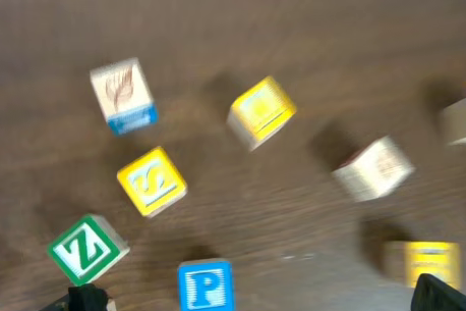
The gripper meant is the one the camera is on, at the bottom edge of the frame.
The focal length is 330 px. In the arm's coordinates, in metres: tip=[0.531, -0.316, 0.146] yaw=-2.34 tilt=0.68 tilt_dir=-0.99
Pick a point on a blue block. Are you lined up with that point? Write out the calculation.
Blue block: pixel (206, 289)
Going straight down, the gripper lands at: (215, 274)
Offset right in the image: about -0.006 m
Offset up in the image: about -0.008 m
Image right, in the arm's axes = (cos(yaw), sin(yaw)) = (cos(-2.34), sin(-2.34)) = (-0.696, -0.718)
Image up, in the arm's axes = (-sin(yaw), cos(yaw)) = (0.718, -0.696)
Move = offset right * image right + offset up * image up = -0.006 * (-0.696, -0.718) + (-0.008) * (0.718, -0.696) = (-0.002, 0.010) m
Goal = tip + move = (0.531, -0.316) + (-0.002, 0.010) = (0.529, -0.306) m
Length of the move = sqrt((-0.002)^2 + 0.010^2) = 0.010 m
Lined up (within 0.02 m)? 0.010 < 0.02, so yes
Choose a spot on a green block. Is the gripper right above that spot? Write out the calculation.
Green block: pixel (89, 249)
Going straight down, the gripper lands at: (215, 274)
Offset right in the image: about -0.076 m
Offset up in the image: about 0.014 m
Image right, in the arm's axes = (cos(yaw), sin(yaw)) = (cos(-2.34), sin(-2.34)) = (-0.696, -0.718)
Image up, in the arm's axes = (-sin(yaw), cos(yaw)) = (0.718, -0.696)
Move = offset right * image right + offset up * image up = -0.076 * (-0.696, -0.718) + 0.014 * (0.718, -0.696) = (0.063, 0.045) m
Goal = tip + move = (0.531, -0.316) + (0.063, 0.045) = (0.594, -0.271) m
Length of the move = sqrt(0.063^2 + 0.045^2) = 0.077 m
Lined up (within 0.02 m)? 0.077 >= 0.02, so no
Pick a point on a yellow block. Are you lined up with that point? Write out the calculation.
Yellow block: pixel (150, 178)
Going straight down, the gripper lands at: (215, 274)
Offset right in the image: about -0.044 m
Offset up in the image: about 0.059 m
Image right, in the arm's axes = (cos(yaw), sin(yaw)) = (cos(-2.34), sin(-2.34)) = (-0.696, -0.718)
Image up, in the arm's axes = (-sin(yaw), cos(yaw)) = (0.718, -0.696)
Move = offset right * image right + offset up * image up = -0.044 * (-0.696, -0.718) + 0.059 * (0.718, -0.696) = (0.073, -0.009) m
Goal = tip + move = (0.531, -0.316) + (0.073, -0.009) = (0.604, -0.325) m
Length of the move = sqrt(0.073^2 + (-0.009)^2) = 0.074 m
Lined up (within 0.02 m)? 0.074 >= 0.02, so no
